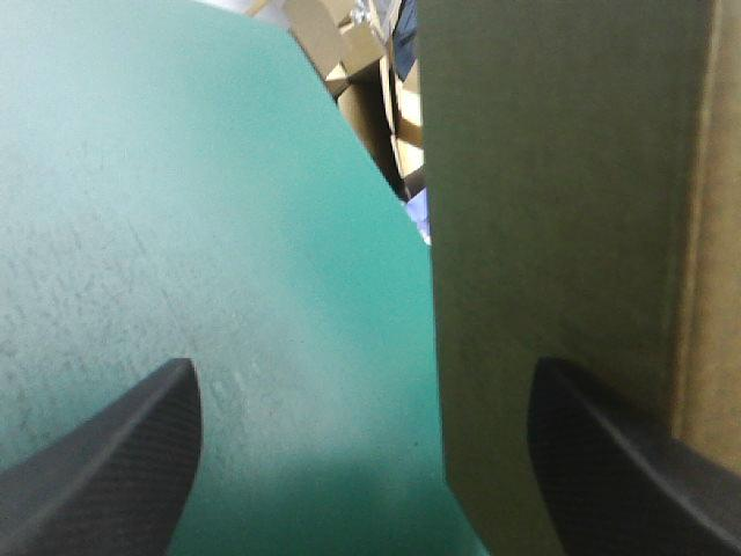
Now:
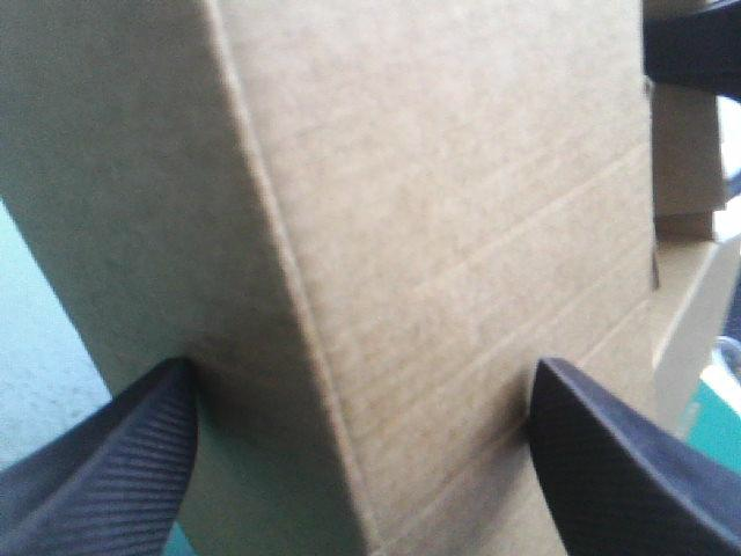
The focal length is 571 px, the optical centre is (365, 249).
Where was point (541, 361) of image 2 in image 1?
on the gripper
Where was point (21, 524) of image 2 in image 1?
on the gripper
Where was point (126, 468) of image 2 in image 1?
on the gripper
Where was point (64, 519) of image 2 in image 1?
on the gripper
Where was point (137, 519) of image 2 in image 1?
on the gripper
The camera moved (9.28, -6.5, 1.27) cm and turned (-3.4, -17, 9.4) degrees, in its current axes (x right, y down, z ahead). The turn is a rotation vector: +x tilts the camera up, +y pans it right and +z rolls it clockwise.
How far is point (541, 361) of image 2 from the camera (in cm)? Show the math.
Same point in image 1: it moves with the camera, so can't triangulate
Depth by eye ≈ 11.4 cm
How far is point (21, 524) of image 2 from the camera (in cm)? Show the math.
Same point in image 1: it moves with the camera, so can't triangulate
Depth by eye ≈ 6.3 cm
